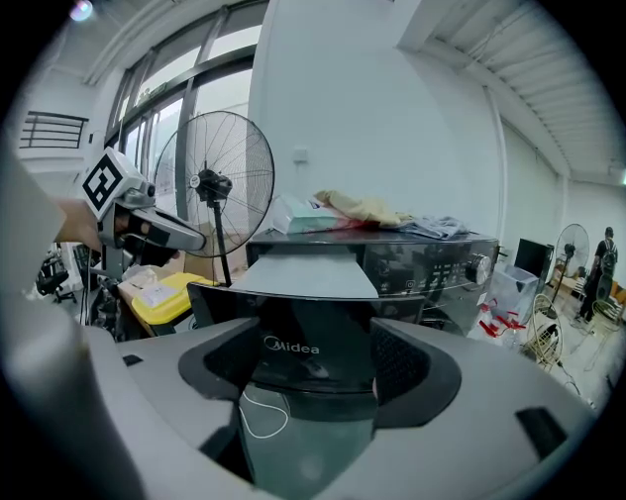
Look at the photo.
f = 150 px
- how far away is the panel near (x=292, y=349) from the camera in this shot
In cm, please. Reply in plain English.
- The camera is separated from the panel near (x=292, y=349) by 10.2 centimetres.
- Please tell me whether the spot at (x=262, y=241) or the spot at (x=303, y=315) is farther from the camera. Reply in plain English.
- In terms of distance to the camera, between the spot at (x=262, y=241) and the spot at (x=303, y=315) the larger belongs to the spot at (x=262, y=241).
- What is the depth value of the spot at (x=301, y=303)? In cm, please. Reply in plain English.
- The picture puts the spot at (x=301, y=303) at a depth of 9.6 centimetres.
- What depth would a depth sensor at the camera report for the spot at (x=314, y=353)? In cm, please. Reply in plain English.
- The camera is separated from the spot at (x=314, y=353) by 10.1 centimetres.
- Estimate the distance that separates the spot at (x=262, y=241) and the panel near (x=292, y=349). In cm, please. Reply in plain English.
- Straight-line distance, the spot at (x=262, y=241) to the panel near (x=292, y=349): 20.1 centimetres.
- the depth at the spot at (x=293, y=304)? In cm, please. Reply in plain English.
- The spot at (x=293, y=304) appears at a camera distance of 9.6 centimetres.
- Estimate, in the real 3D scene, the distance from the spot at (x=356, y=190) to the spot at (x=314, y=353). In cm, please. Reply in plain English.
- The spot at (x=356, y=190) and the spot at (x=314, y=353) are 100.3 centimetres apart.
